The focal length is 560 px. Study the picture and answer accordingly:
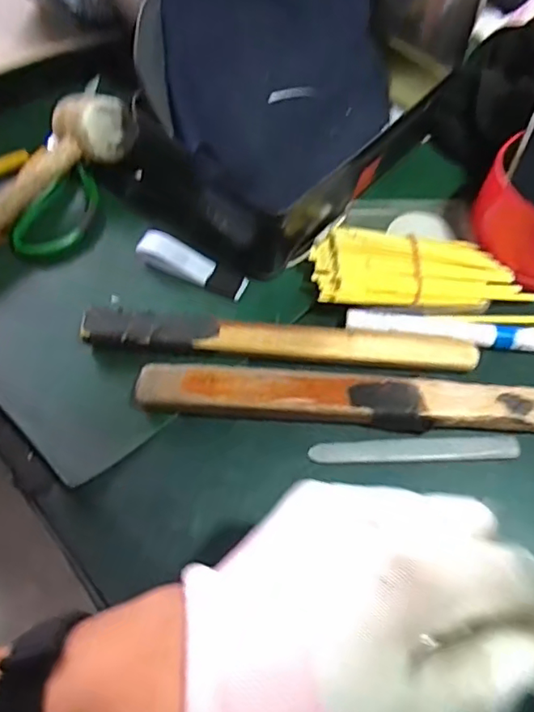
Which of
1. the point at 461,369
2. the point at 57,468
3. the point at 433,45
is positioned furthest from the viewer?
the point at 433,45

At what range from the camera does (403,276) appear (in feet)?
1.271

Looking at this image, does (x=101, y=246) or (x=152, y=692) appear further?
(x=101, y=246)

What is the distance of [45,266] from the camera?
16.23 inches

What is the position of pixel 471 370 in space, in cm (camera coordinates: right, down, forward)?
(13.5, 0.9, 36.9)

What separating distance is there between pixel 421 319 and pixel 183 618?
25.9 cm

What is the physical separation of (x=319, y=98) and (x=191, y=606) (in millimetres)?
365

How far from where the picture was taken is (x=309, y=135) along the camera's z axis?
0.411 m

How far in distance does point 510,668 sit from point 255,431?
19.7 cm

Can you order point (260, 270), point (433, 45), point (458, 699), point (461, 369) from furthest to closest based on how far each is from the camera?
point (433, 45) > point (260, 270) > point (461, 369) > point (458, 699)

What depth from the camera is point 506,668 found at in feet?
0.611

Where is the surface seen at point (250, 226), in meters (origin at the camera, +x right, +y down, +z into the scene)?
(-0.011, -0.088, 0.381)

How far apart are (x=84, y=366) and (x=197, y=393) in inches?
3.44

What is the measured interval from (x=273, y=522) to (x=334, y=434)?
0.422 feet

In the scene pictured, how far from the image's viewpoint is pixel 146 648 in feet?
0.652

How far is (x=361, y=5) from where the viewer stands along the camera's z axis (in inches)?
17.21

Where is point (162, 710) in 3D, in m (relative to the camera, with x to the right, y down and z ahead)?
(-0.036, 0.121, 0.190)

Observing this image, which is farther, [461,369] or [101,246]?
[101,246]

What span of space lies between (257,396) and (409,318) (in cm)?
12.4

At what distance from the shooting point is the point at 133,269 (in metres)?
0.411

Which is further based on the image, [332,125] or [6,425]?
[332,125]

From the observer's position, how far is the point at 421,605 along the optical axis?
183 mm

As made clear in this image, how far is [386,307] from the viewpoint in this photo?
0.386 meters
